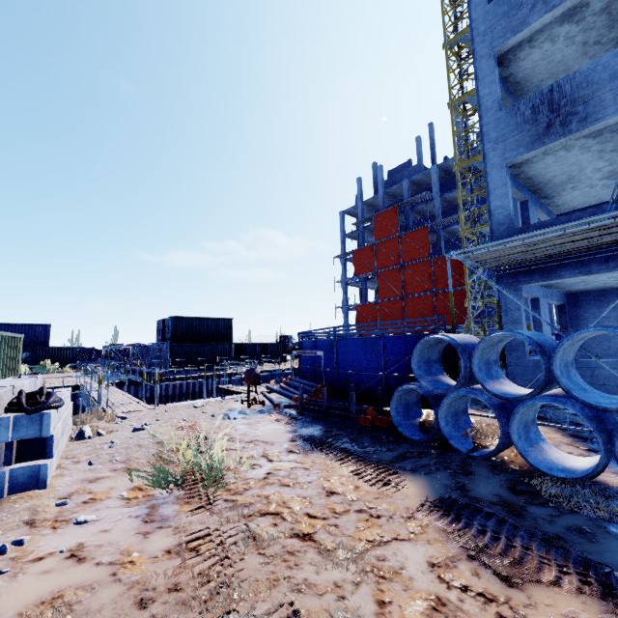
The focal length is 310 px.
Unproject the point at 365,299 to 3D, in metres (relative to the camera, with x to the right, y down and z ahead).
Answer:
(8.28, -1.34, 45.28)

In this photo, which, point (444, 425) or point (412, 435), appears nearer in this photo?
point (444, 425)

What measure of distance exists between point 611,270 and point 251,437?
32.6ft

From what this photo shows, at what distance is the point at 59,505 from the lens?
4.35 m

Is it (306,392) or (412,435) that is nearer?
(412,435)

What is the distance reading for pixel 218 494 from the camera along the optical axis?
4.62 metres

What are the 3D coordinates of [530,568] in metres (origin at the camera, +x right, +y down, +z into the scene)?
(2.18, 2.55, 3.04)

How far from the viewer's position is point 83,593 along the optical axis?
2828 mm

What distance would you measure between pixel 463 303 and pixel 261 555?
33752 mm

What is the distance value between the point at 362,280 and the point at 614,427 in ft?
137

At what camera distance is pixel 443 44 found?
23891 millimetres

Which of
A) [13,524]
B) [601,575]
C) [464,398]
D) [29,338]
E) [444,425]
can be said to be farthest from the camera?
[29,338]

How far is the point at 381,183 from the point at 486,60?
35167 millimetres

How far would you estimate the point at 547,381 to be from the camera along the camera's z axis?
4.99 meters

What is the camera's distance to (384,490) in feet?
15.0

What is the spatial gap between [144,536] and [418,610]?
3.05 m

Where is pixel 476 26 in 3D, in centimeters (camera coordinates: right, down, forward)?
(589, -993, 1087)

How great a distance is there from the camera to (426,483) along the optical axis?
4.73 meters

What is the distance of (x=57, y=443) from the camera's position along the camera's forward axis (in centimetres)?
549

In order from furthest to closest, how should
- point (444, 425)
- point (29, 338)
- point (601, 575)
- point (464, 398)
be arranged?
point (29, 338)
point (464, 398)
point (444, 425)
point (601, 575)

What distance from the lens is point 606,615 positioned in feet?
8.07

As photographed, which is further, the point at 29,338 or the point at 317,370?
the point at 29,338

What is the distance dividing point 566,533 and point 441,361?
178 inches
